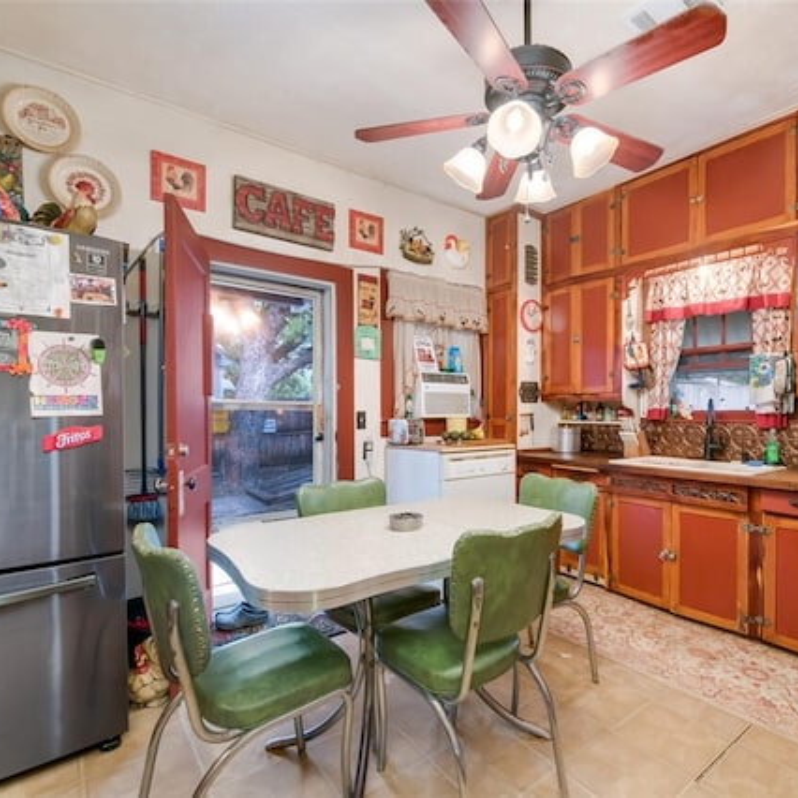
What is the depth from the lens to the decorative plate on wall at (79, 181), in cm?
241.8
